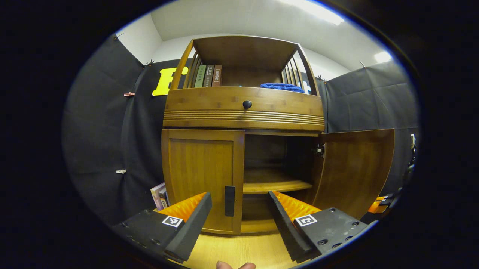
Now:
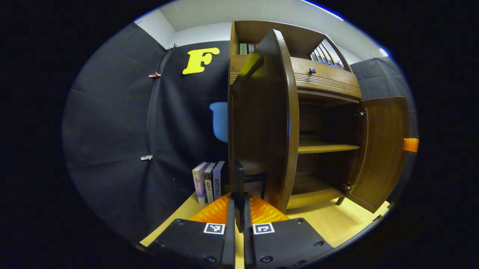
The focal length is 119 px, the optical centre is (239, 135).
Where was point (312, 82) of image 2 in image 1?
[248, 119]
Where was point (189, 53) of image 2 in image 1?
[161, 71]
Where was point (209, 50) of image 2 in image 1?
[179, 70]
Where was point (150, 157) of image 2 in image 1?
[124, 171]
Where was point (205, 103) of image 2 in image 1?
hidden
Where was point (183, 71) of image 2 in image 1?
[152, 93]
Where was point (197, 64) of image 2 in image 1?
[165, 85]
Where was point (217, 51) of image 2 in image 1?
[185, 71]
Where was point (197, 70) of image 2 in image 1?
[164, 92]
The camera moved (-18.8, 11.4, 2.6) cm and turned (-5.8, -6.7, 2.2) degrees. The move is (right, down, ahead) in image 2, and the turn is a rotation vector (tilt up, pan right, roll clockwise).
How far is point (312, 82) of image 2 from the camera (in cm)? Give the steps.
In image 1: (248, 119)
Lens distortion: too large to triangulate
Depth ≈ 30.9 cm
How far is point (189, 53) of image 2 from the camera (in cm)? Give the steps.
In image 1: (161, 71)
Lens distortion: too large to triangulate
Depth ≈ 71.9 cm
